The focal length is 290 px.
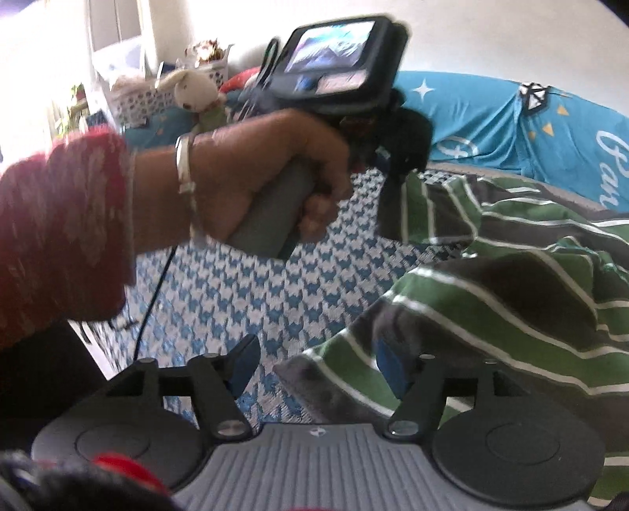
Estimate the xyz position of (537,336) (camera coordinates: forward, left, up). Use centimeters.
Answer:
(17.5, -16.6, -4.8)

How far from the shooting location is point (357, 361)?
0.198 metres

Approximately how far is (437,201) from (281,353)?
25.3cm

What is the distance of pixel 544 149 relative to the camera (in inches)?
12.94

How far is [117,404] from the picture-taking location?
0.182ft

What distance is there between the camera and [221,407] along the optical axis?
63 mm

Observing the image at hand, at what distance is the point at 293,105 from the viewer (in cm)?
18.2

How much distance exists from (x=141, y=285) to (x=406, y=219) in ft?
1.058

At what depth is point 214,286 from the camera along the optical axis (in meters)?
0.294

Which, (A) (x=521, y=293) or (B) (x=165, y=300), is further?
(B) (x=165, y=300)

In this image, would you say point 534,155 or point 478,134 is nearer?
point 534,155

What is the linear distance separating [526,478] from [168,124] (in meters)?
0.736

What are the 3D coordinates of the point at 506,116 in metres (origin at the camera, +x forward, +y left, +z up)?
(0.353, -0.303, 0.254)

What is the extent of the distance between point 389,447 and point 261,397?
0.523 feet

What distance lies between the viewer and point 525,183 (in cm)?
32.9

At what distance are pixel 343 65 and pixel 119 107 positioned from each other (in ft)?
2.194

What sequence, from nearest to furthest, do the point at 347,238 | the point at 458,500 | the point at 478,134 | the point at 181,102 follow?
the point at 458,500, the point at 347,238, the point at 478,134, the point at 181,102

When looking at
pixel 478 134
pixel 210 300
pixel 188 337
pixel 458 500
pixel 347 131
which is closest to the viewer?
pixel 458 500

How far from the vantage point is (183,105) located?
0.529 meters

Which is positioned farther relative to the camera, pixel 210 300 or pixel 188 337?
pixel 210 300

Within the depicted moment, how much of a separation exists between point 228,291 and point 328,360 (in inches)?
5.36

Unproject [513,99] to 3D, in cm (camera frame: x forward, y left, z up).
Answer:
(33.7, -31.4, 28.2)

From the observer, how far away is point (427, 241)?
29.2cm
